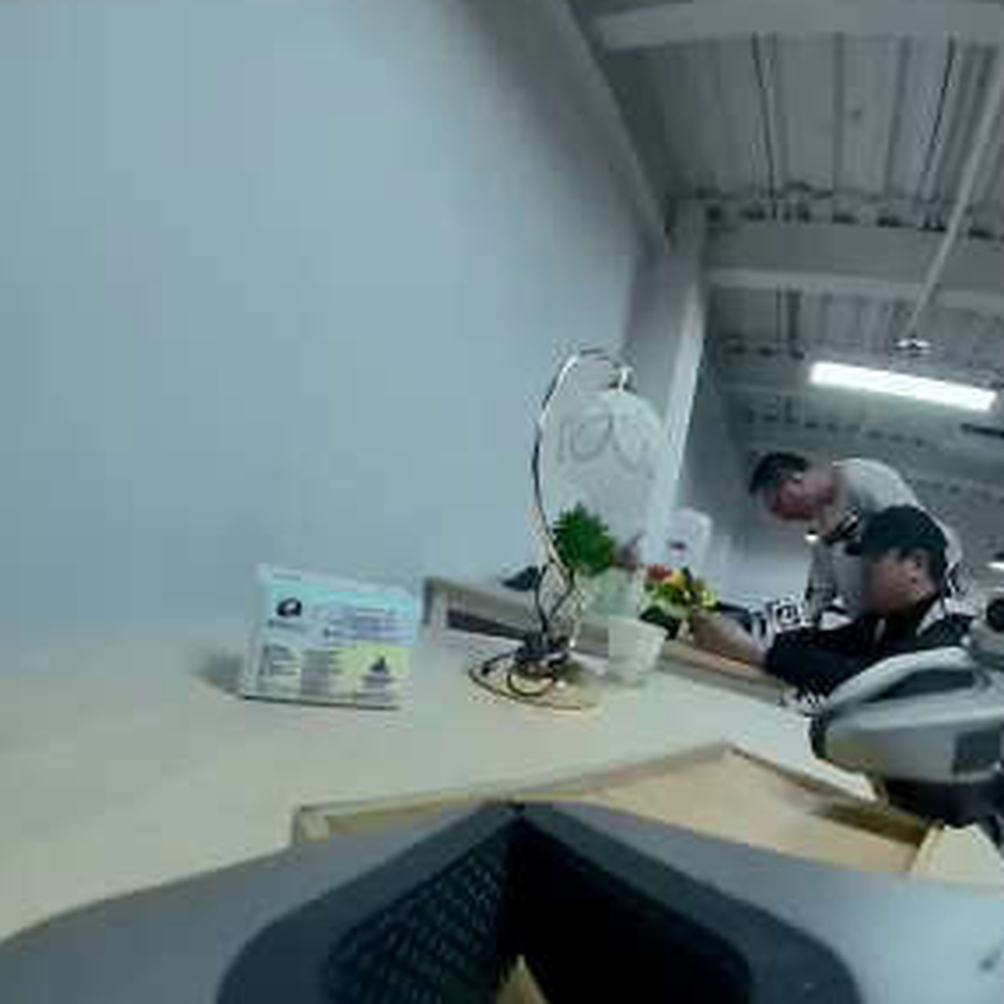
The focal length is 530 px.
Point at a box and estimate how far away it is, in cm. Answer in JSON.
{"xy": [330, 641], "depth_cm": 38.8}
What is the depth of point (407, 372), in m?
1.256
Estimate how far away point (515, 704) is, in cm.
52.0
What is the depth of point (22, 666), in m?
0.305
